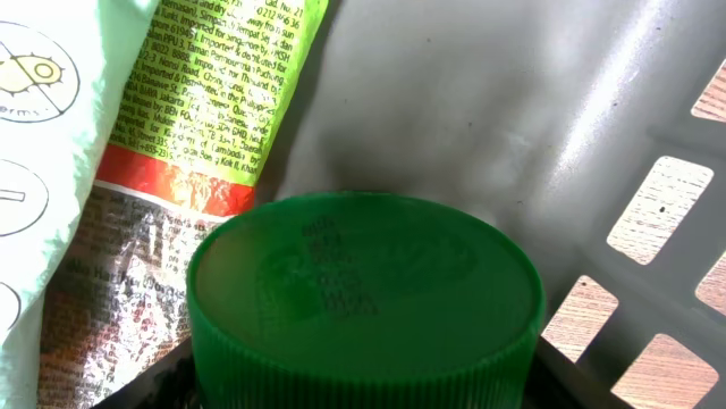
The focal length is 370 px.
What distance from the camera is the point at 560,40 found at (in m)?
0.12

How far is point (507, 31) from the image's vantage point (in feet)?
0.36

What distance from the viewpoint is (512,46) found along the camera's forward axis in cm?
11.1

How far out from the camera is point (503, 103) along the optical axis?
117 mm

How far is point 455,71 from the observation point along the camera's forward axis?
0.361 feet

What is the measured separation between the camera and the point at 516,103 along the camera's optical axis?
118 millimetres

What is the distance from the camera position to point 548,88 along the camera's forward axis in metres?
0.12

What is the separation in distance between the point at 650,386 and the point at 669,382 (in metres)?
0.01

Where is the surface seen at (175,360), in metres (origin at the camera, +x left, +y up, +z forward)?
(0.035, -0.029, 0.068)

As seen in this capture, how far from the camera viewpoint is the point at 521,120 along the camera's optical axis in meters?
0.12

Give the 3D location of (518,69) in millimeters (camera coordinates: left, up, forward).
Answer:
(-48, 42, 114)

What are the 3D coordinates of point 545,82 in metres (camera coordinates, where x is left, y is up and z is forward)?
(-0.058, 0.040, 0.118)

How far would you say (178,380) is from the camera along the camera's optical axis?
2.56 inches
